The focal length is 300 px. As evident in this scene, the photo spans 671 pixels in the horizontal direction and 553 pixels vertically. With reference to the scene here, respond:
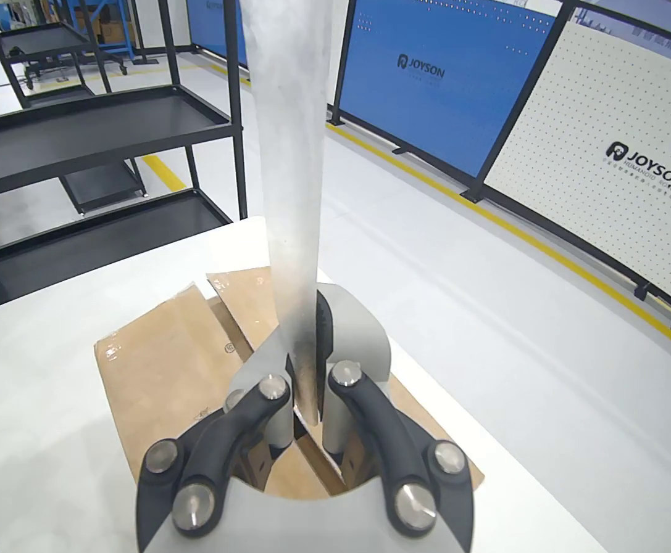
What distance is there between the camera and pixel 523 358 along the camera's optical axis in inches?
51.28

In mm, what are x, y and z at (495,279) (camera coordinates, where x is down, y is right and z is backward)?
(32, 852, -1631)

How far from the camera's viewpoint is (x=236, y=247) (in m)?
0.63

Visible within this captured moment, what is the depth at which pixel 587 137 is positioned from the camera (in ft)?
5.42

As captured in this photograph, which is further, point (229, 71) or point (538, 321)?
point (538, 321)

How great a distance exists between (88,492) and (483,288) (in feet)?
5.41

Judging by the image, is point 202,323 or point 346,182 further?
point 346,182

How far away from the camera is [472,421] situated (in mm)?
443

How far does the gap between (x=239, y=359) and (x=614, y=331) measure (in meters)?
1.97

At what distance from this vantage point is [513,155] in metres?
1.97

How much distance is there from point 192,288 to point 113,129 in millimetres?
584

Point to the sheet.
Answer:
[287,149]

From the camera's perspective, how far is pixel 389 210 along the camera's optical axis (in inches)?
76.56

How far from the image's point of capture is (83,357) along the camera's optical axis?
41.8 centimetres

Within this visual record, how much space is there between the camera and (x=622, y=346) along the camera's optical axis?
4.731ft

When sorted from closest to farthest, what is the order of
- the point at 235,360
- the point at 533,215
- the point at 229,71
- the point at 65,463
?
the point at 235,360 < the point at 65,463 < the point at 229,71 < the point at 533,215

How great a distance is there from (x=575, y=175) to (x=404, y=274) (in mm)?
1230

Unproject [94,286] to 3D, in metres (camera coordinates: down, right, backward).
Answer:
(0.021, -0.436, -0.505)
